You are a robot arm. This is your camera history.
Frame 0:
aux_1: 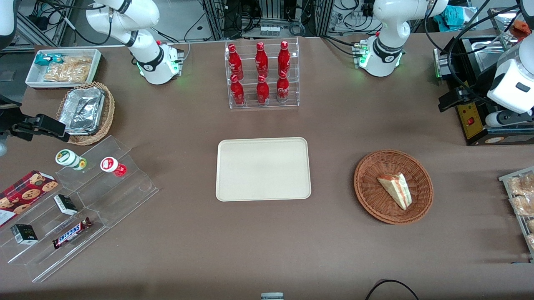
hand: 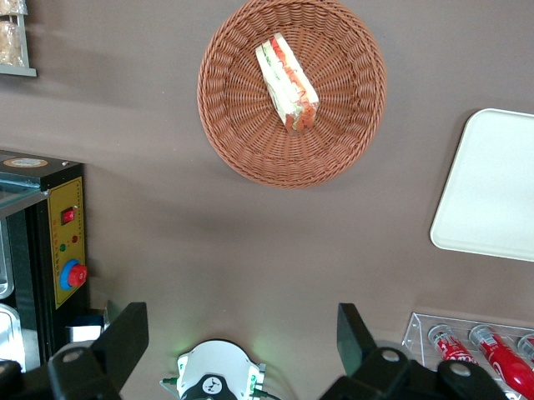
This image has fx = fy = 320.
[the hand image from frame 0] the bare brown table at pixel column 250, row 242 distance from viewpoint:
64.7cm
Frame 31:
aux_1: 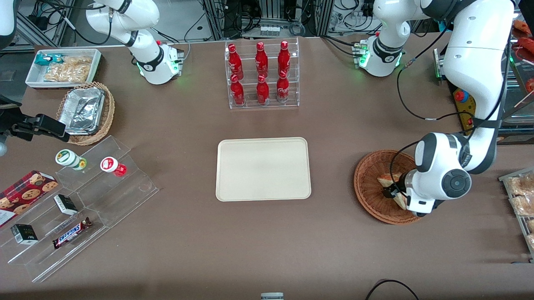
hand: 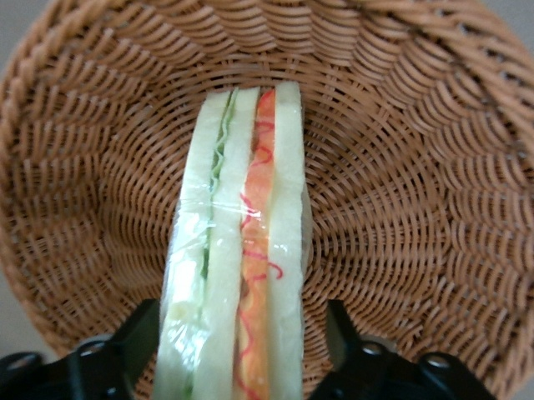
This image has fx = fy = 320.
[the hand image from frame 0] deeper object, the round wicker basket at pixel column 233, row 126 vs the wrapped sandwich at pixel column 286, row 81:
the round wicker basket
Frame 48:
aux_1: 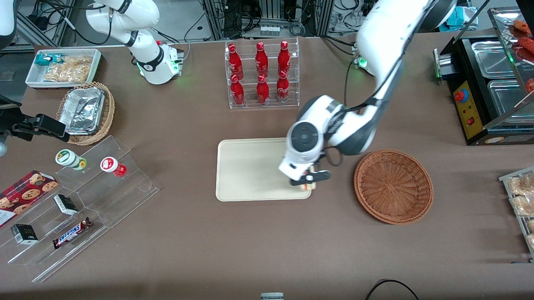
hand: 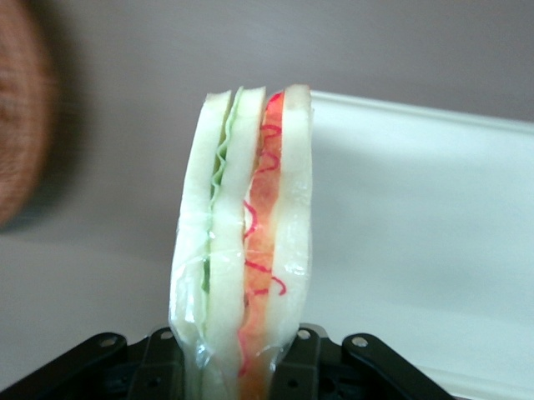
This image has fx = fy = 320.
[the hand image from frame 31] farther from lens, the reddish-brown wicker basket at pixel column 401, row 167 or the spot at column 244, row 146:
the reddish-brown wicker basket at pixel column 401, row 167
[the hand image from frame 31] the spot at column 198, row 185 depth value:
13.4cm
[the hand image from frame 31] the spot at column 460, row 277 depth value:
18.2cm
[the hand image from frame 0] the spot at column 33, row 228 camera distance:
51.0cm
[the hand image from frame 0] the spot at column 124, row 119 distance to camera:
57.8cm
